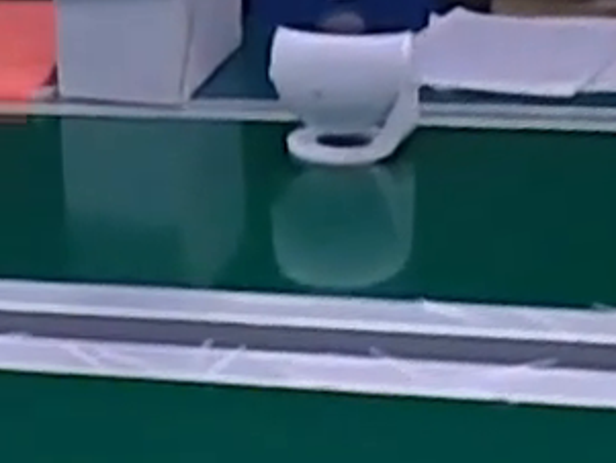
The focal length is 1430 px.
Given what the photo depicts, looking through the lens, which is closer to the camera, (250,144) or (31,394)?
(31,394)

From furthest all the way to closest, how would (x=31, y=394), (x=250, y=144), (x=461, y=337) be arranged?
(x=250, y=144), (x=31, y=394), (x=461, y=337)

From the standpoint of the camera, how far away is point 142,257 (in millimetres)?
1409

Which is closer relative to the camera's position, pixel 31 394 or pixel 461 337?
pixel 461 337

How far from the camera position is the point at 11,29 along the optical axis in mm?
1659

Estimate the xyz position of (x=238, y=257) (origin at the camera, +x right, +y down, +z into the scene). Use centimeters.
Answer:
(-7.7, 2.8, 157.3)

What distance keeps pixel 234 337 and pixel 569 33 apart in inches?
31.86

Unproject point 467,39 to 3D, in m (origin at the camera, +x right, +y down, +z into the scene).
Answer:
(0.167, -0.202, 1.554)

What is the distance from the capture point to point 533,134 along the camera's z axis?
4.488ft

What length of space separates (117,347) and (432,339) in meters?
0.190

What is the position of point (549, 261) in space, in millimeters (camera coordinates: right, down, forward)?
(233, 30, 1415)

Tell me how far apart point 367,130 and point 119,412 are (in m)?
0.344

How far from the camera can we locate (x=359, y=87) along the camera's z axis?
1.179 metres

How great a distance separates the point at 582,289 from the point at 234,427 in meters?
0.544

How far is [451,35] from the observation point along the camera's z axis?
5.155 ft

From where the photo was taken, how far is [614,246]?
4.588 ft

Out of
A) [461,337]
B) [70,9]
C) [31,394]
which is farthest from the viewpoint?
[70,9]

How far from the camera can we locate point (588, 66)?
4.687ft

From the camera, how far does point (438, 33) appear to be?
1.571m

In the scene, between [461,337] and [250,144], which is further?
[250,144]

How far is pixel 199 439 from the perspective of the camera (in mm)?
986

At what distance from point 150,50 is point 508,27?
446 mm

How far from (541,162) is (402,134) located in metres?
0.237
